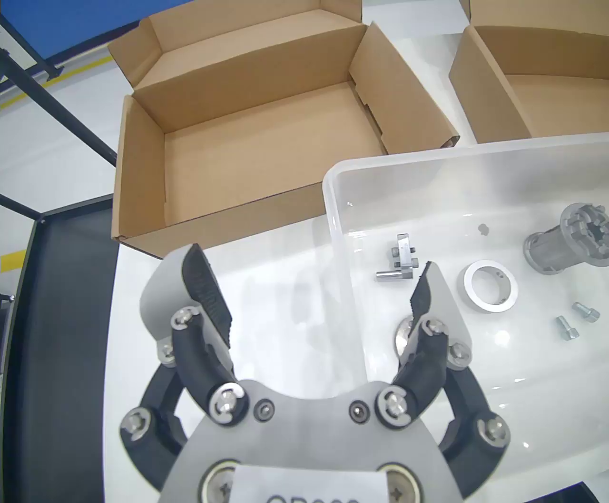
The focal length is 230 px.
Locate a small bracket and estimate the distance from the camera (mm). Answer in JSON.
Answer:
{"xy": [401, 261], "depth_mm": 219}

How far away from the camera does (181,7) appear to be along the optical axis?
33.9 cm

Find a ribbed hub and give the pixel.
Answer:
(565, 243)

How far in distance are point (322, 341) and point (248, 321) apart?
0.078 metres

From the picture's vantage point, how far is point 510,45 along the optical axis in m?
0.267

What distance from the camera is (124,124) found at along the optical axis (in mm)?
251

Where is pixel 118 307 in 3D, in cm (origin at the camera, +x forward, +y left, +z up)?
(26.1, 21.9, -6.5)

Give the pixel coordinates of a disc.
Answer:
(403,336)

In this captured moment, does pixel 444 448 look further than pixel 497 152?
No

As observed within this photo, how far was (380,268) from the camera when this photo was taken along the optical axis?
23.4 centimetres

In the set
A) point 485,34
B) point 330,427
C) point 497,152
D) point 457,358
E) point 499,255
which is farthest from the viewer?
point 485,34

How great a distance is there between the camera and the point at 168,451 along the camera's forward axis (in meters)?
0.061

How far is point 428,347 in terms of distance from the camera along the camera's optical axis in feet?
0.250

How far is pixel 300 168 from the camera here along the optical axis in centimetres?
28.8

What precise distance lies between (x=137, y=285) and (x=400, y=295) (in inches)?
11.77

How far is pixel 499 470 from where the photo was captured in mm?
168

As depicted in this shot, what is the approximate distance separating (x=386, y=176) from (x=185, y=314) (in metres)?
0.160

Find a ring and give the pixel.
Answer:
[488, 285]

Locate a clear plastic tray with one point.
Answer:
(427, 155)

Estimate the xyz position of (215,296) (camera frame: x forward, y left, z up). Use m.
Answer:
(0.109, 0.042, -0.021)

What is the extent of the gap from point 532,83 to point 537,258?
28.8cm

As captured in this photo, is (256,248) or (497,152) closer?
(497,152)
